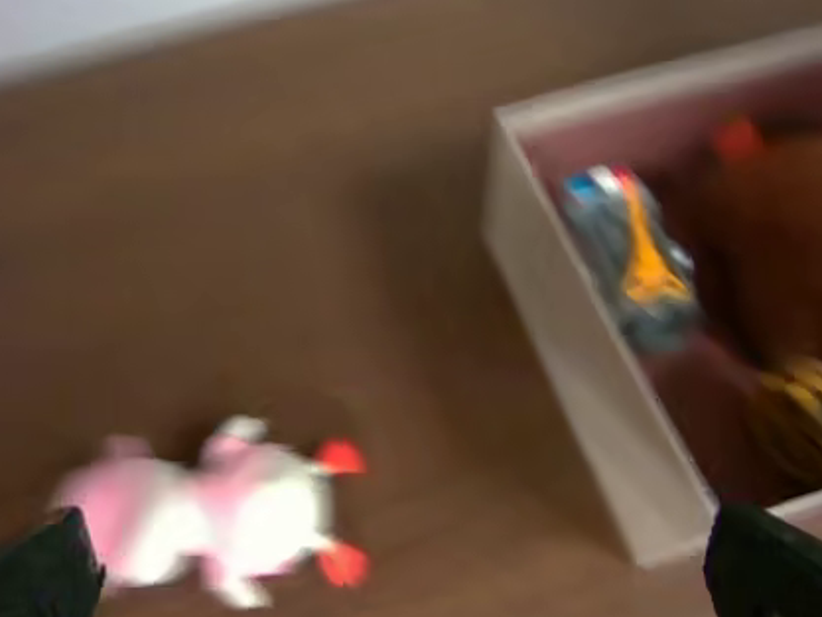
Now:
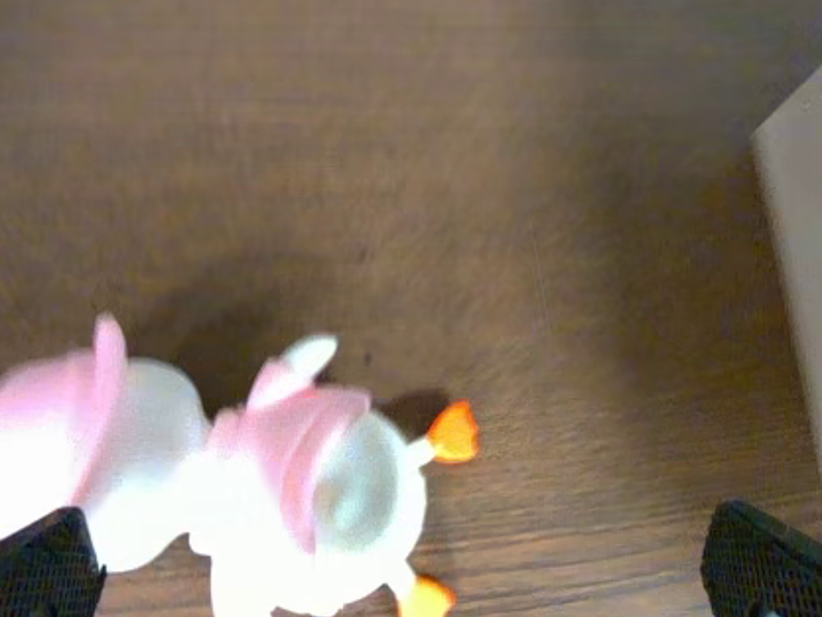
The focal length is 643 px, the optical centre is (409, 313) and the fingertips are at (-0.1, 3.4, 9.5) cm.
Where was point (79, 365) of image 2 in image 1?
[102, 463]
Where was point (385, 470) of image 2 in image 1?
[302, 484]
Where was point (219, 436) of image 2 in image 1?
[195, 482]
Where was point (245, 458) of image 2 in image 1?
[212, 491]
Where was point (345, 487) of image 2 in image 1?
[272, 490]
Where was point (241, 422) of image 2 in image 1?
[207, 477]
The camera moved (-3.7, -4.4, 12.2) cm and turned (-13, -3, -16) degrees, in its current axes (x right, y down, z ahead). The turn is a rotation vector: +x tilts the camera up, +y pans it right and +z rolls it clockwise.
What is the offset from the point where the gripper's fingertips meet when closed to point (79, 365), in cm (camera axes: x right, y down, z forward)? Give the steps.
Match in image 1: (102, 463)
Lens distortion: small
Corrected for the turn = (102, 463) rotated by (13, 3, 16) degrees = (137, 233)
Disparity in y = 233 - 365 = -132 px
Pixels from centre = 233 - 313 = -80 px
Depth = (focal length × move down - pixels from centre × move ahead) / disparity = (643 × (-4.4) - (-80) × 12.2) / (-132) = (-2829.2 - (-976)) / (-132) = -1853.2 / (-132) = 14.0 cm
Right of the camera = (x - centre x) × depth / focal length = (79 - 409) × 14.0 / 643 = -7.2 cm
Down from the camera = (y - centre y) × depth / focal length = (365 - 313) × 14.0 / 643 = 1.1 cm
Offset = (right, down, depth) - fingertips = (-7.2, 1.1, 14.0) - (-0.1, 3.4, 9.5) = (-7.1, -2.3, 4.5) cm
Is that point where the fingertips would close? no
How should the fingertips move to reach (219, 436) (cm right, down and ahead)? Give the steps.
Match in image 1: (195, 482)
Lens distortion: small
Corrected for the turn = (195, 482) rotated by (13, 3, 16) degrees = (219, 275)
Disparity in y = 275 - 436 = -161 px
Pixels from centre = 275 - 313 = -38 px
Depth = (focal length × move down - pixels from centre × move ahead) / disparity = (643 × (-4.4) - (-38) × 12.2) / (-161) = (-2829.2 - (-463.6)) / (-161) = -2365.6 / (-161) = 14.7 cm
Right of the camera = (x - centre x) × depth / focal length = (219 - 409) × 14.7 / 643 = -4.3 cm
Down from the camera = (y - centre y) × depth / focal length = (436 - 313) × 14.7 / 643 = 2.8 cm
Offset = (right, down, depth) - fingertips = (-4.3, 2.8, 14.7) - (-0.1, 3.4, 9.5) = (-4.2, -0.6, 5.2) cm
Is that point where the fingertips would close? no
